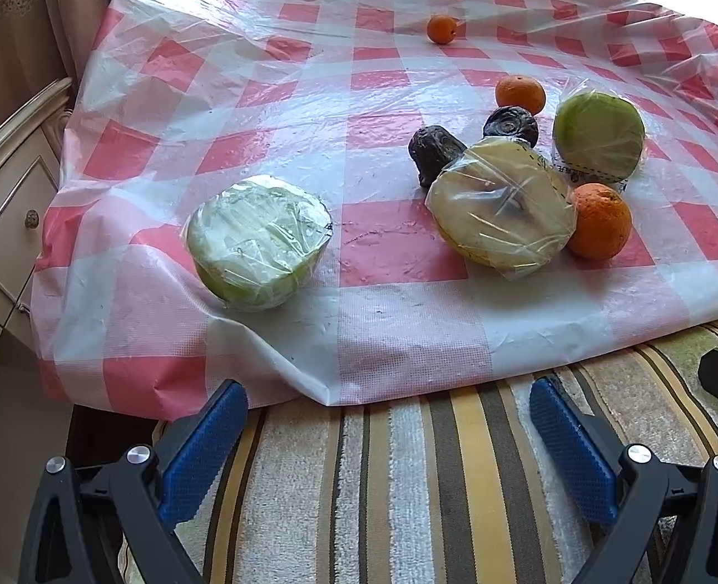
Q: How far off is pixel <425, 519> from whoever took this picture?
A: 0.082m.
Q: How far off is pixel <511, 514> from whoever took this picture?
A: 0.077m.
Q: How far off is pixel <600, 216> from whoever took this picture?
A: 0.121m.
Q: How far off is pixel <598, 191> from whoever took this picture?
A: 0.124m.
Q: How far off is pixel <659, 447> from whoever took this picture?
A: 0.074m.
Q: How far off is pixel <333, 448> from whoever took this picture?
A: 0.107m.
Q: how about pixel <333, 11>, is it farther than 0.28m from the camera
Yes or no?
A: Yes.
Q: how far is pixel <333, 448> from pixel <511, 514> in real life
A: 0.062m.
